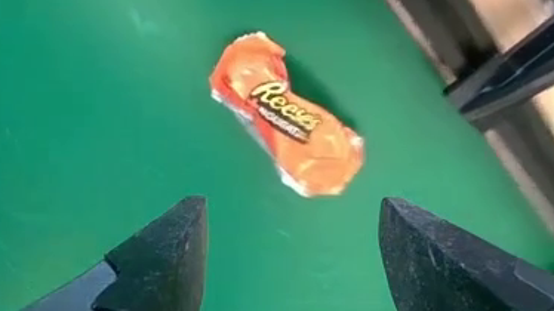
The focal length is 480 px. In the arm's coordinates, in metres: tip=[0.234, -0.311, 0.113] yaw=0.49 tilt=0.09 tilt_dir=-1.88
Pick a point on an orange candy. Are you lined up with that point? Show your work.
Orange candy: at (286, 136)
Going straight down, the gripper lands at: (300, 96)
Error right in the image ≈ -0.005 m
Error up in the image ≈ -0.016 m
Image right, in the arm's axes = (cos(yaw), sin(yaw)) = (cos(0.49), sin(0.49)) = (0.882, 0.471)
Image up, in the arm's axes = (-sin(yaw), cos(yaw)) = (-0.471, 0.882)
Move = error right × image right + error up × image up = -0.005 × (0.882, 0.471) + (-0.016) × (-0.471, 0.882) = (0.003, -0.016) m
Goal = tip + move = (0.234, -0.311) + (0.003, -0.016) = (0.237, -0.327) m
Length of the move = √(0.003² + (-0.016)²) = 0.016 m
Lined up (within 0.02 m)? 0.016 < 0.02, so yes
